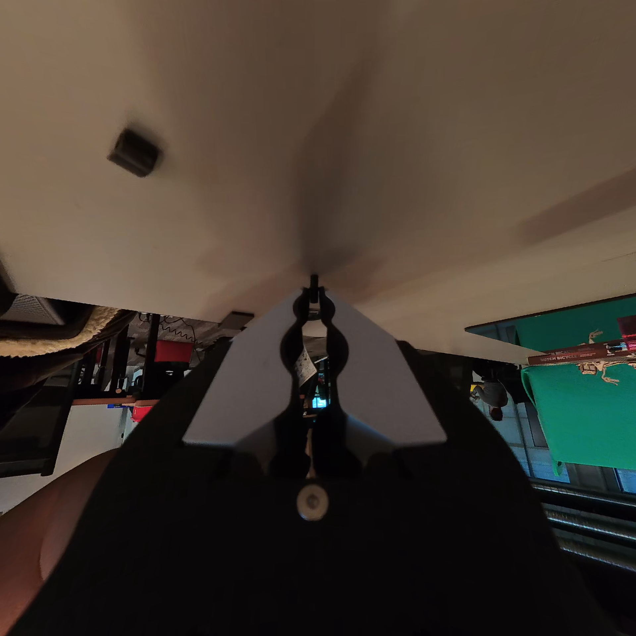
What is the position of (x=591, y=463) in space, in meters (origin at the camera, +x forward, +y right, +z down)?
(0.672, 0.688, 0.366)

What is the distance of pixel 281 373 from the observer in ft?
0.271

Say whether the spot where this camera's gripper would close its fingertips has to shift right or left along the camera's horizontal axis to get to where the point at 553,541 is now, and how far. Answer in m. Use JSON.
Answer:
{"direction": "right", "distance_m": 0.043}

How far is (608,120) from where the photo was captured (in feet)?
0.235

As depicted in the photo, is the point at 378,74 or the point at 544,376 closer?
the point at 378,74

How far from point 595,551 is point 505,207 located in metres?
5.864

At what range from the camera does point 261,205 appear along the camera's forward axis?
0.098m

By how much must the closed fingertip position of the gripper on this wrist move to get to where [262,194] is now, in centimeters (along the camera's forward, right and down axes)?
(-5.9, -1.8, -2.8)

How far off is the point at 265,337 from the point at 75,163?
76 millimetres

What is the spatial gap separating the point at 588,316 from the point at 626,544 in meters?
6.153

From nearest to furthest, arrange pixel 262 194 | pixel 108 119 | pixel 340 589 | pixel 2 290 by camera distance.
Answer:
pixel 340 589
pixel 108 119
pixel 262 194
pixel 2 290

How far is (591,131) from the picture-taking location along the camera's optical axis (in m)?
0.074

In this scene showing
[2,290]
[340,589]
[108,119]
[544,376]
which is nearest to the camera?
[340,589]

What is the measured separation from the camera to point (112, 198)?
9.2cm

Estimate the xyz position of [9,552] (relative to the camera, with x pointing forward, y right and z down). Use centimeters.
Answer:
(22.8, -26.4, 20.1)

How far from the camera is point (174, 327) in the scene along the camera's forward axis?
8.607 feet

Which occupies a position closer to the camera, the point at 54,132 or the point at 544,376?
the point at 54,132

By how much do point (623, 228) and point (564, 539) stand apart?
19.430ft

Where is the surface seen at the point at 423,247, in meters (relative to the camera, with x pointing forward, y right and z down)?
(0.131, 0.052, -0.034)

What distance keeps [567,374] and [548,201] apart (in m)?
0.892

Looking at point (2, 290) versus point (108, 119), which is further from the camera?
point (2, 290)

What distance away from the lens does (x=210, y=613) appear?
3.8 centimetres

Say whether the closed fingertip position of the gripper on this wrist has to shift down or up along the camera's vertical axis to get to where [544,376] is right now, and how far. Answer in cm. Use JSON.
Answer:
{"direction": "down", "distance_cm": 18.5}

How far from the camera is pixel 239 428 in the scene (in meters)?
0.067

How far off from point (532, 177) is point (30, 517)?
0.436 meters

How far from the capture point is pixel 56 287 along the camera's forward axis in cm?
15.7

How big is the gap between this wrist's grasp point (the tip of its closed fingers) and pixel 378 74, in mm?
102
